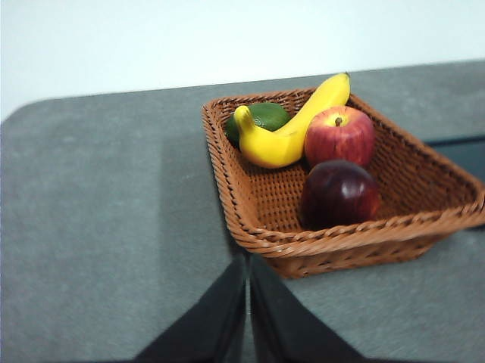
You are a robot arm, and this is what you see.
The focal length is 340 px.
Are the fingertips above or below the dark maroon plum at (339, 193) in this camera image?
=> The fingertips appear below the dark maroon plum at (339, 193) in the camera image.
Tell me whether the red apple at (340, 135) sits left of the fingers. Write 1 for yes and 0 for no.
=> 0
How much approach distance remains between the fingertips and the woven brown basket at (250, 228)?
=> About 9.3 cm along the axis.
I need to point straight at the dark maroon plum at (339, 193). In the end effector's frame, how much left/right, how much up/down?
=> The alignment correction needed for the dark maroon plum at (339, 193) in gripper coordinates is 6.8 cm right and 2.9 cm down.
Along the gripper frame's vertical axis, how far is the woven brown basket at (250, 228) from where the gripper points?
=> In gripper coordinates, the vertical correction needed to align with the woven brown basket at (250, 228) is 3.5 cm down.
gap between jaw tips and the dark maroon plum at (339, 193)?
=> The fingertips are 15.6 cm from the dark maroon plum at (339, 193).
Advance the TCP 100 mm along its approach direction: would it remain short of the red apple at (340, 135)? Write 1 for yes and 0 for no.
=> 1
